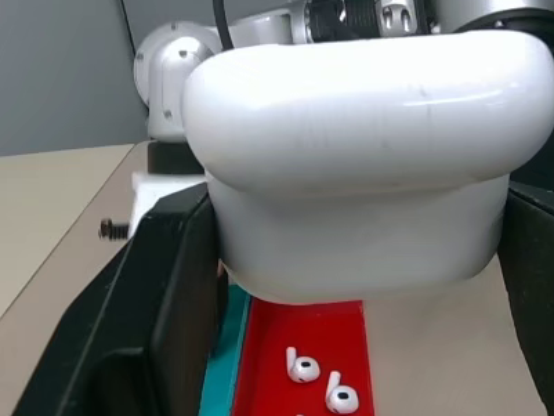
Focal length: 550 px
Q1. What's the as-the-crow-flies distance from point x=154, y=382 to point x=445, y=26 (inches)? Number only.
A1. 10.5

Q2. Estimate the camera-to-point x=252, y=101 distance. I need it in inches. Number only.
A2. 2.8

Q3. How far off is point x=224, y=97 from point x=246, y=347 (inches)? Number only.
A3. 10.2

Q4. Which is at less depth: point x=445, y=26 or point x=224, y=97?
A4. point x=224, y=97

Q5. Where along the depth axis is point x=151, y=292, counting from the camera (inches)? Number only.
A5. 2.7

